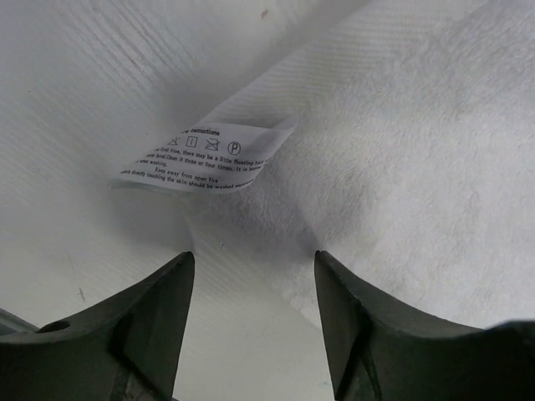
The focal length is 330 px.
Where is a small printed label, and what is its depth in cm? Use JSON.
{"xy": [216, 158], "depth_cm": 12.2}
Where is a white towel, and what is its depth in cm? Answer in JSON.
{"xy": [402, 175], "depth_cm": 14.2}
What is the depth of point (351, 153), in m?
0.134
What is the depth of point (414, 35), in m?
0.114
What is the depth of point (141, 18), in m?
0.105
